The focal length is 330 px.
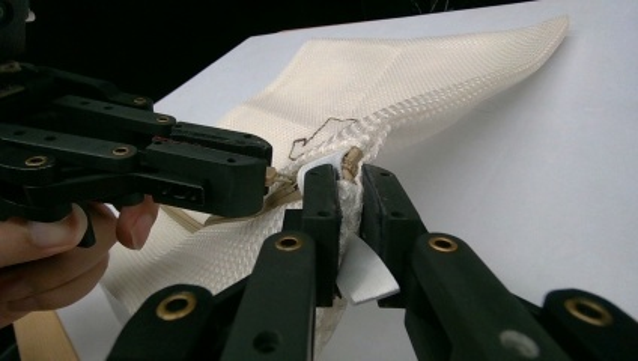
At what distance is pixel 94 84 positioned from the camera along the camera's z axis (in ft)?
0.46

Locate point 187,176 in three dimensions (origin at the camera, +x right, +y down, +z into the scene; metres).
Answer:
(-0.045, -0.001, 0.113)

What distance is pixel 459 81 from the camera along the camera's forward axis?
0.916 feet

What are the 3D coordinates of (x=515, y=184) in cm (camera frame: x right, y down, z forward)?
(11.4, 0.2, 18.8)

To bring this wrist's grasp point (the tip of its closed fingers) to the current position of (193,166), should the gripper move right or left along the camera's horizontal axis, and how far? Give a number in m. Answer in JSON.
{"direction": "left", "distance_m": 0.051}

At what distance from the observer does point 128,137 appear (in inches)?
5.22

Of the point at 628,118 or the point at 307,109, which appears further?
the point at 307,109

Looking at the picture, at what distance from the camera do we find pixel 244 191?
0.11 meters

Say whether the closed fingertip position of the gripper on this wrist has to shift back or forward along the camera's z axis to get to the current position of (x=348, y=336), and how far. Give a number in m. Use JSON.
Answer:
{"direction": "forward", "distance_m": 0.046}

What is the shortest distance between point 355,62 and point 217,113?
183 millimetres

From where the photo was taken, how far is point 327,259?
0.07 m

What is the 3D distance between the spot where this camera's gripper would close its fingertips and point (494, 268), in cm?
9.6

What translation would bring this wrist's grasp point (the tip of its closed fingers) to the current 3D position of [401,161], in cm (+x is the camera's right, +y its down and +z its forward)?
(5.0, -2.0, 12.0)

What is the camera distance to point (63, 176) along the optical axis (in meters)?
0.10

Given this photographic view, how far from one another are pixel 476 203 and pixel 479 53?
180 mm

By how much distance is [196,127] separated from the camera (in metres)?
0.13

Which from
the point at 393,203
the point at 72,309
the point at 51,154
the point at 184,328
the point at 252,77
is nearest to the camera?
the point at 184,328

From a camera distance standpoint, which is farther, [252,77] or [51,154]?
[252,77]

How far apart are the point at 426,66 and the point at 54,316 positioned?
0.37 metres

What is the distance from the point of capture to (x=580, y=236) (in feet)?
0.51

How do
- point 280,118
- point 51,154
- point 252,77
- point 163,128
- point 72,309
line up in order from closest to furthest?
point 51,154 → point 163,128 → point 72,309 → point 280,118 → point 252,77

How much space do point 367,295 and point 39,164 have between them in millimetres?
101

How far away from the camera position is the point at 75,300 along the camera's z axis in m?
0.16

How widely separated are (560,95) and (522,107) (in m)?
0.03

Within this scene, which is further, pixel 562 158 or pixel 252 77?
pixel 252 77

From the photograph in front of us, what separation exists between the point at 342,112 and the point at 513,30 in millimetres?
175

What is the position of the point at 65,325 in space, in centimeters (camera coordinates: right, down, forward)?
(-17.9, 10.3, 23.0)
